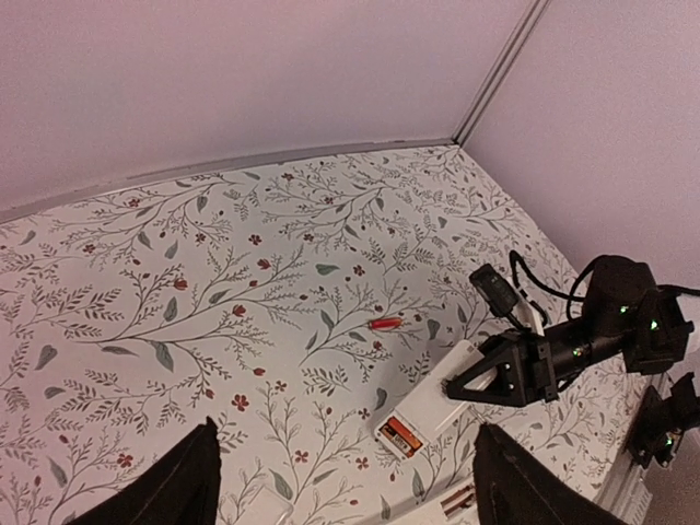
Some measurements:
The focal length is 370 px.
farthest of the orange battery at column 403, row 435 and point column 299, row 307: point column 299, row 307
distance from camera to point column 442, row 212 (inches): 26
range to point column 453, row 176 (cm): 75
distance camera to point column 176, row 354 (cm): 34
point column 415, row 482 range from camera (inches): 13
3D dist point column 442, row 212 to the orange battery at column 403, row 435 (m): 0.41
